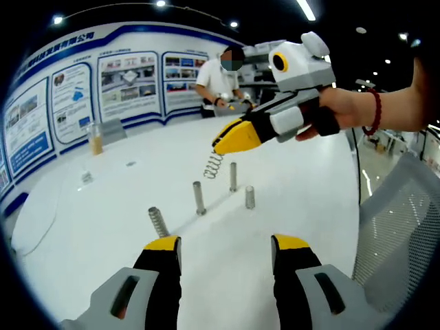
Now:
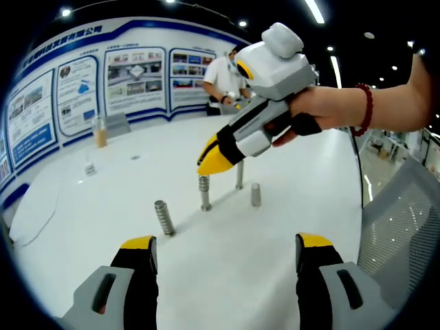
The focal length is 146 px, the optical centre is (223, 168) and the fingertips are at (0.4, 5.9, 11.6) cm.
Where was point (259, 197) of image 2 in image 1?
[253, 199]
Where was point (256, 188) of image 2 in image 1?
[250, 190]
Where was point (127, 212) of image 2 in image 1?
[125, 219]
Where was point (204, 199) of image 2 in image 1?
[199, 203]
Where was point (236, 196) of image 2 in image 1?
[230, 199]
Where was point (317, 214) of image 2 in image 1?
[312, 212]
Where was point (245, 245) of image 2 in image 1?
[239, 247]
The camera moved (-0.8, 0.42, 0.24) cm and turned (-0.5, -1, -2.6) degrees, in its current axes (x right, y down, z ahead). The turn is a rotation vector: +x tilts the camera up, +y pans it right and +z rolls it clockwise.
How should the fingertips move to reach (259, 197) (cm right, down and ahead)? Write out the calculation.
Same point in image 1: (253, 199)
Lens distortion: small
With the camera's turn undone = (253, 199) rotated by (0.5, 1, 2.6) degrees = (254, 199)
Shift in x = 254 − 259 = -5 px, too small to triangulate
Depth by eye ≈ 24.6 cm
Right of the camera ≈ 6.3 cm
Down from the camera ≈ 5.0 cm
Offset = (right, down, depth) − fingertips = (6.3, 5.0, 24.6) − (0.4, 5.9, 11.6) = (5.9, -0.9, 13.0) cm
Is that point where the fingertips would close? no
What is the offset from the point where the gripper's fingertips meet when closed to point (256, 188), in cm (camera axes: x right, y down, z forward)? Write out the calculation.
Same point in image 1: (250, 190)
Lens distortion: small
With the camera's turn undone = (250, 190) rotated by (0.5, 1, 2.6) degrees = (252, 190)
Shift in x = 252 − 256 = -4 px, too small to triangulate
Depth by eye ≈ 26.5 cm
Right of the camera ≈ 6.2 cm
Down from the camera ≈ 3.7 cm
Offset = (right, down, depth) − fingertips = (6.2, 3.7, 26.5) − (0.4, 5.9, 11.6) = (5.8, -2.2, 14.9) cm
Is that point where the fingertips would close? no
